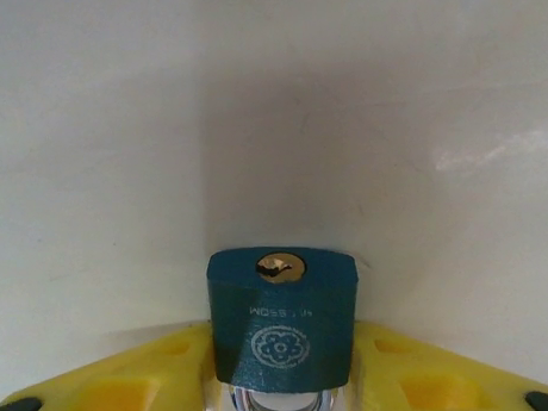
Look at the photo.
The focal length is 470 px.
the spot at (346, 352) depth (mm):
81
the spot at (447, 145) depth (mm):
73
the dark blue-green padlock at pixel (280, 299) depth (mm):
74
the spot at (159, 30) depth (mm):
64
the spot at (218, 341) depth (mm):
81
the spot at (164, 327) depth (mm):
93
